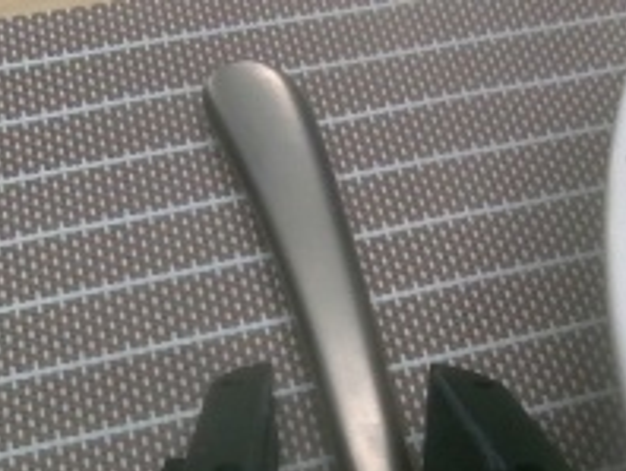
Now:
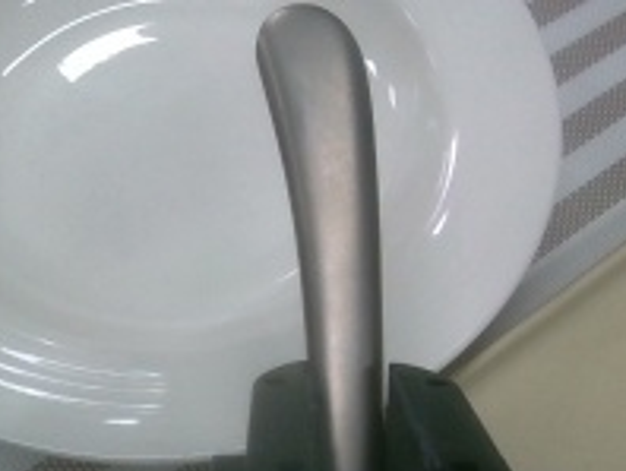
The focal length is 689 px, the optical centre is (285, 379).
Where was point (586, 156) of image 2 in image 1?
out of view
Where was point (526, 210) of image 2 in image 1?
out of view
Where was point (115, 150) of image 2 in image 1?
out of view
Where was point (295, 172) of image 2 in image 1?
moved
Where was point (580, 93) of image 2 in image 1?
out of view
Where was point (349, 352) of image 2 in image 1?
moved
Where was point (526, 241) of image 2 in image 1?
out of view
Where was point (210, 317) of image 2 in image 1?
out of view
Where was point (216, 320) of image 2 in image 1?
out of view
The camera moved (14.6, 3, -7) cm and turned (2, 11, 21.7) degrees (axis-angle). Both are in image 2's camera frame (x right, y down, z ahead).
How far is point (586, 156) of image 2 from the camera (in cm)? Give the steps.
Match in image 1: out of view, so can't triangulate
Depth ≈ 22.5 cm
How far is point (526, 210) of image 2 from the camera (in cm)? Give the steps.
Match in image 1: out of view, so can't triangulate
Depth ≈ 17.7 cm
